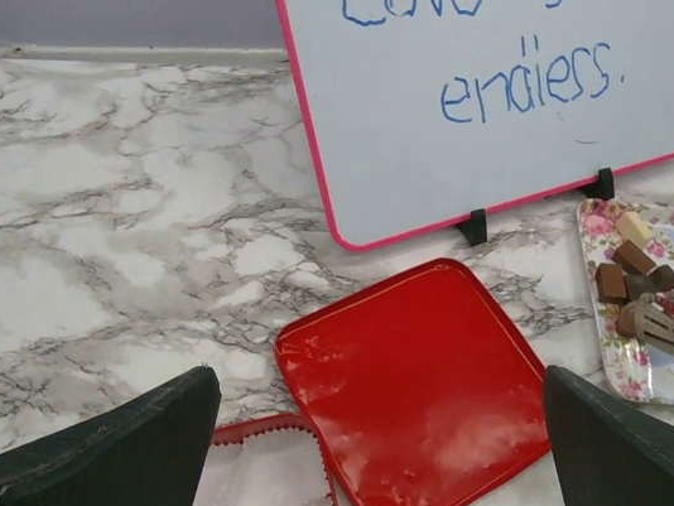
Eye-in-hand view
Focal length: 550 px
Input: How much further along its pointing direction must the tool tip go to reach the level of the white paper liner at x=279, y=482 (metres)?
Output: 0.068 m
Input: How much further along its pointing direction must the tool tip go to reach the level of the chocolate at x=610, y=271 (metres)?
Output: 0.264 m
Input: How much further along its pointing direction must the tool tip go to reach the level of the whiteboard at x=476, y=100 (metres)?
Output: 0.352 m
Input: gripper has to go right for the whiteboard at x=476, y=100? Reply YES or NO.
Output: YES
